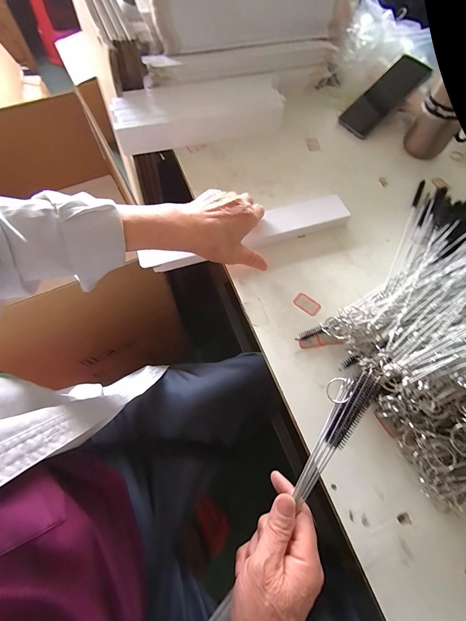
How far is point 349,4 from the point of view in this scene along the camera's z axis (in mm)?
581

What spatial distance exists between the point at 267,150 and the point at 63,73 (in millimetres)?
1957

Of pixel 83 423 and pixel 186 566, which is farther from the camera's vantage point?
pixel 186 566

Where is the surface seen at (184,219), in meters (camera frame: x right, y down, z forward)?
(-0.057, -0.105, 0.329)

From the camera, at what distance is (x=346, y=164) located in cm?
52.7

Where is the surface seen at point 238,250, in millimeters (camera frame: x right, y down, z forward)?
(7, -77, 367)

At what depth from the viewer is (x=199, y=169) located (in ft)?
1.702

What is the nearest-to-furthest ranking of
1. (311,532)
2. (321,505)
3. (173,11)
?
(311,532), (173,11), (321,505)

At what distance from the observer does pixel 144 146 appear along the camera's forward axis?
0.520 metres

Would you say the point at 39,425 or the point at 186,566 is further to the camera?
the point at 186,566

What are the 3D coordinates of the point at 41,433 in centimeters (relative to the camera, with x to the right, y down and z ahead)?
(-15.5, 10.0, 23.0)

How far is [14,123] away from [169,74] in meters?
0.511

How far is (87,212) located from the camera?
29.5cm

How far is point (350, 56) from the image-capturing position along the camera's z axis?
589 mm

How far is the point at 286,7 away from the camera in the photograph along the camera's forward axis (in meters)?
0.489

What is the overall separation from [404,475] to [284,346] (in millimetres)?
191

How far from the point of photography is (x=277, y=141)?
54.0 centimetres

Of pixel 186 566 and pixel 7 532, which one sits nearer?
pixel 7 532

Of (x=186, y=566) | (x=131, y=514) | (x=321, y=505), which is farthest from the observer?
(x=321, y=505)

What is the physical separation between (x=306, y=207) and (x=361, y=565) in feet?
1.499

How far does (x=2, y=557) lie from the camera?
17.8 centimetres

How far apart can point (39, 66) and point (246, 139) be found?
6.728 feet

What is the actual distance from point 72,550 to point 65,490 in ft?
0.141
